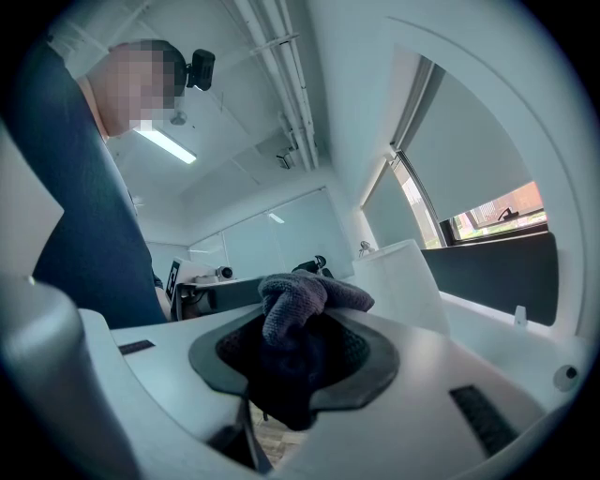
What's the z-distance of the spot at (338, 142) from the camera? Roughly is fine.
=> About 6 ft.
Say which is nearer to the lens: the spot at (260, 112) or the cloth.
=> The cloth.
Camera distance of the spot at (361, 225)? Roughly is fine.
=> About 8 ft.
